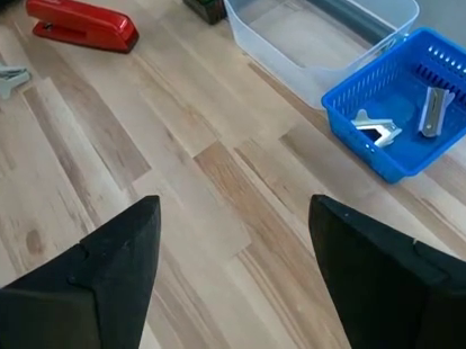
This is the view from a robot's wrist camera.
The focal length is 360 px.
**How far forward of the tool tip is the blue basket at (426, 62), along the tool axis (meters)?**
about 0.322 meters

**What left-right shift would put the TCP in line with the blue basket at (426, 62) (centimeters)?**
right by 23.9 centimeters

